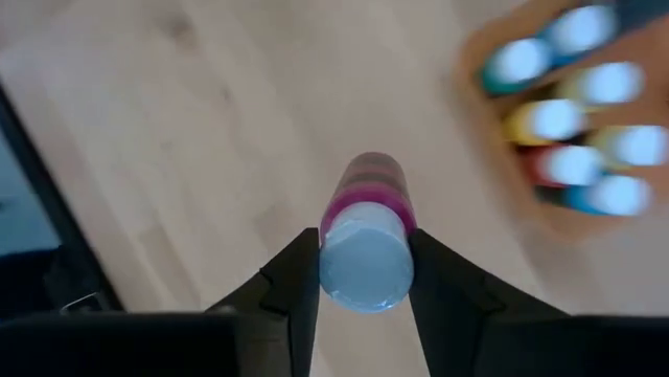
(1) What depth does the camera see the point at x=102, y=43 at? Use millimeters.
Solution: Approximately 372 mm
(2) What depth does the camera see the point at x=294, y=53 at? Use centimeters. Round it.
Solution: Approximately 35 cm
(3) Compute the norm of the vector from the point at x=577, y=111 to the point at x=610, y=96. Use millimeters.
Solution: Approximately 22 mm
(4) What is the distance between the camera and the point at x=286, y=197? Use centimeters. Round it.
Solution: Approximately 36 cm
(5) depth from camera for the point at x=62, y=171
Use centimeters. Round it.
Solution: Approximately 39 cm
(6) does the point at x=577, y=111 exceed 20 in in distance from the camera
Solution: No
